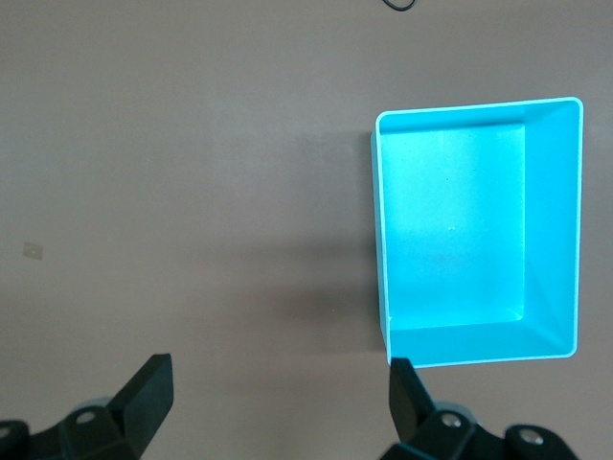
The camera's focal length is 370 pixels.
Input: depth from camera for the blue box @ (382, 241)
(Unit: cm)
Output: ~46 centimetres
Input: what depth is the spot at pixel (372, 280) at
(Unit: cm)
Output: ~56 centimetres
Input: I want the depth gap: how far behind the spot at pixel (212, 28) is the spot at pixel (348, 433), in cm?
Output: ~8 centimetres
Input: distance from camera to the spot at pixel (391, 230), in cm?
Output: ~55 centimetres
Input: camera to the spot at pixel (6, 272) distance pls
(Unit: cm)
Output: ~56 centimetres
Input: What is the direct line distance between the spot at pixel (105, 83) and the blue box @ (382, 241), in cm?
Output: ~45 centimetres
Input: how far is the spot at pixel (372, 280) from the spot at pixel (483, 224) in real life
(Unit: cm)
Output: ~18 centimetres
